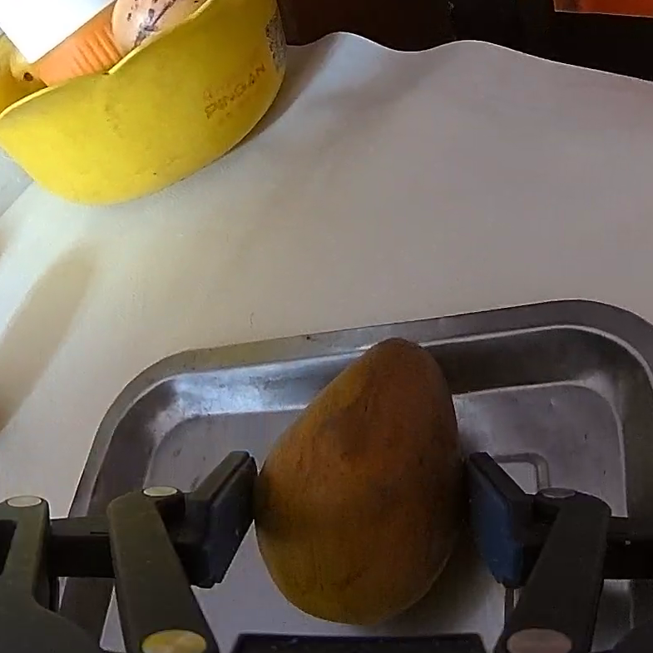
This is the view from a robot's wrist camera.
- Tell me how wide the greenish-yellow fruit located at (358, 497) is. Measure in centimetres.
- 5 centimetres
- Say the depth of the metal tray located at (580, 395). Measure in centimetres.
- 17 centimetres
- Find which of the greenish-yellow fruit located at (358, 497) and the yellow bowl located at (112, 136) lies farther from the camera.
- the yellow bowl
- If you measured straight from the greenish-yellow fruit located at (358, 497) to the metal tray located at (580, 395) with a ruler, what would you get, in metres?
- 0.09 metres
